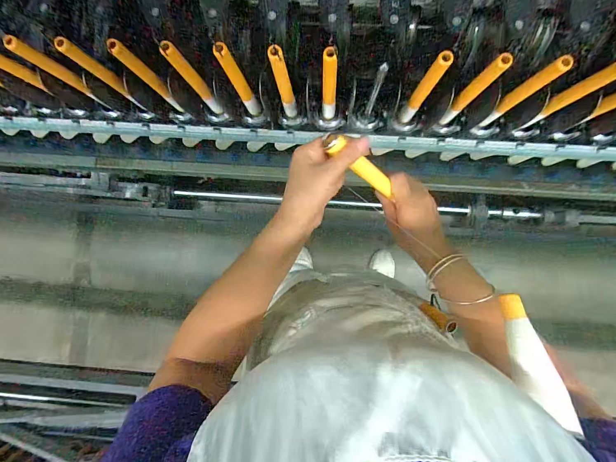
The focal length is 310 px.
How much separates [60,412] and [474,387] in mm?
1720

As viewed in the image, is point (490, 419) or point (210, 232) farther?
point (210, 232)

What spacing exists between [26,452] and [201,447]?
1.492 m

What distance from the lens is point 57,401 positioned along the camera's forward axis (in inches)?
52.55

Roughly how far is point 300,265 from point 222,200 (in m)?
0.450

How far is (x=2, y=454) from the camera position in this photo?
1.115m

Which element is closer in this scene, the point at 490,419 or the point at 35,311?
the point at 490,419

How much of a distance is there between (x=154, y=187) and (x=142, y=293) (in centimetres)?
56.2

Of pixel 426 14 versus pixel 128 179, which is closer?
pixel 426 14

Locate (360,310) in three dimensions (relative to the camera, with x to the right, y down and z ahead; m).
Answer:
(0.059, 0.089, 0.350)

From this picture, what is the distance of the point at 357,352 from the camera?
247mm

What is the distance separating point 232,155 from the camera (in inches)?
29.20

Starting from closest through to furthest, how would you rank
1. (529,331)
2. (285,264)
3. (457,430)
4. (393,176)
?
(457,430) → (529,331) → (285,264) → (393,176)

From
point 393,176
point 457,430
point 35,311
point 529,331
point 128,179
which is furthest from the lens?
point 35,311

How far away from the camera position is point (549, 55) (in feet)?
1.335

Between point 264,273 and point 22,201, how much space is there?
131.8 cm

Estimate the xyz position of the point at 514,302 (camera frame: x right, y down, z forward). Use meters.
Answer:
(0.187, 0.065, 0.284)

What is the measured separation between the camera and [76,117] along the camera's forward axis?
1.972ft

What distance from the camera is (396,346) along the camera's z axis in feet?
0.841

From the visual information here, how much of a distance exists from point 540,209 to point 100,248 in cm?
172.3

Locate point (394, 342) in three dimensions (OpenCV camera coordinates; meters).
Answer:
(0.073, 0.093, 0.264)

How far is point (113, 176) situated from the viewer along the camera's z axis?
934 mm

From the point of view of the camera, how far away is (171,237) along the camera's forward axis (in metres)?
1.390
